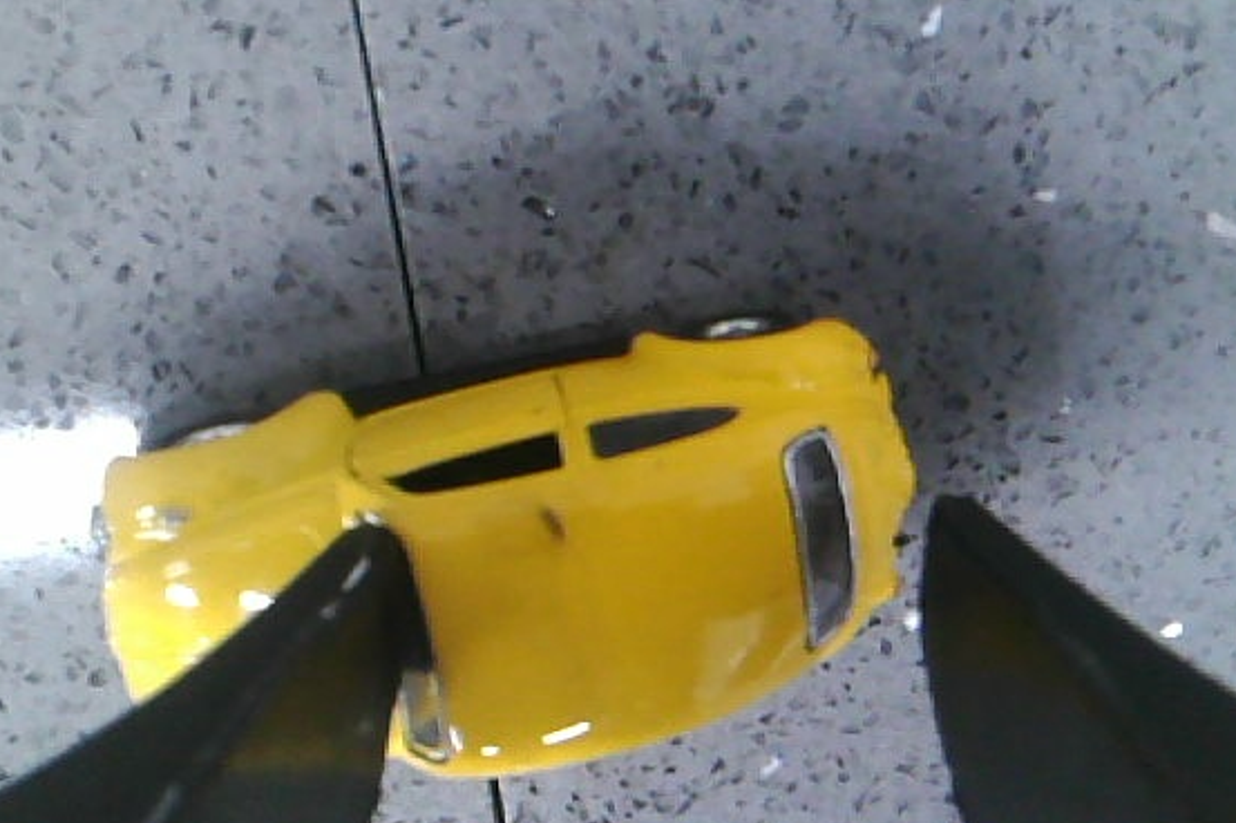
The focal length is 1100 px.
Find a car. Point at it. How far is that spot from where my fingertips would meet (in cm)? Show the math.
Where the fingertips would meet: pixel (678, 596), depth ≈ 11.7 cm
Car: pixel (644, 531), depth ≈ 11.4 cm
Ahead = object depth − fingertip depth = 11.4 − 11.7 = -0.3 cm
Right of the fingertips ≈ -0.4 cm
Down from the fingertips ≈ -0.7 cm
Straight-line distance = √(ahead² + right² + down²) = √((-0.3)² + (-0.4)² + (-0.7)²) = 0.9 cm
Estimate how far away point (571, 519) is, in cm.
11.3
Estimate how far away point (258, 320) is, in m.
0.146
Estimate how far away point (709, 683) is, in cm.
11.6
